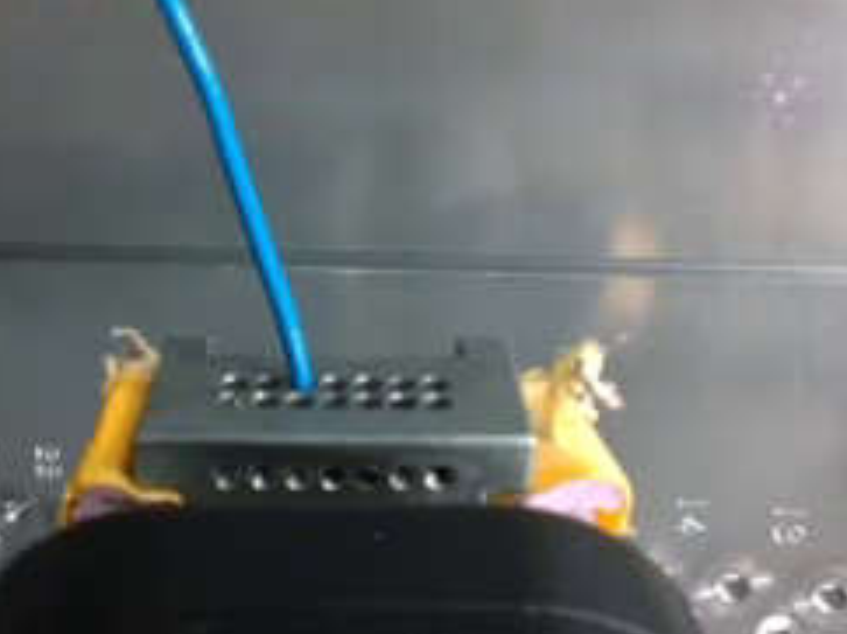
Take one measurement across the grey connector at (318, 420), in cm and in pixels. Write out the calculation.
Physical span ~ 4.3 cm
Edge pixels: (145, 420), (526, 420)
Span in the image = 526 - 145 = 381 px
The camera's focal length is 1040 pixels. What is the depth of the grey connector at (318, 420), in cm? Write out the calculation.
Distance from the camera = focal length * physical span / span in the image = 1040 * 4.3 / 381 = 11.7 cm
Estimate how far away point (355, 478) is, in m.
0.116
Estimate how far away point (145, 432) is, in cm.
11.6
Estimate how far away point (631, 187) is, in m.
0.218
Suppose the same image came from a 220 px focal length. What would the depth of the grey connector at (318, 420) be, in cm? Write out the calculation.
Distance from the camera = focal length * physical span / span in the image = 220 * 4.3 / 381 = 2.5 cm
